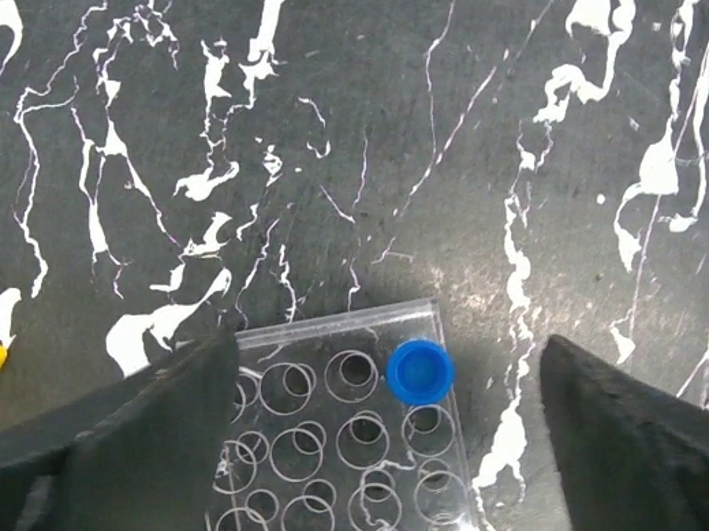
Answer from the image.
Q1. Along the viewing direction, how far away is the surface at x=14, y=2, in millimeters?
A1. About 221 millimeters.

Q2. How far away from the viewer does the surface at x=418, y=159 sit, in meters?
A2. About 0.204 meters.

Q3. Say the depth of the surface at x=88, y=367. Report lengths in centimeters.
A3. About 20.6 centimeters.

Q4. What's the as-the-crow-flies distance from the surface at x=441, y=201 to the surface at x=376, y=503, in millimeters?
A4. About 104 millimeters.

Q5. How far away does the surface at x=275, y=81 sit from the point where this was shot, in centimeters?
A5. About 21.1 centimeters.

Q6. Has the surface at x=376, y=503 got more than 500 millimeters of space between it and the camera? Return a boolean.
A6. False

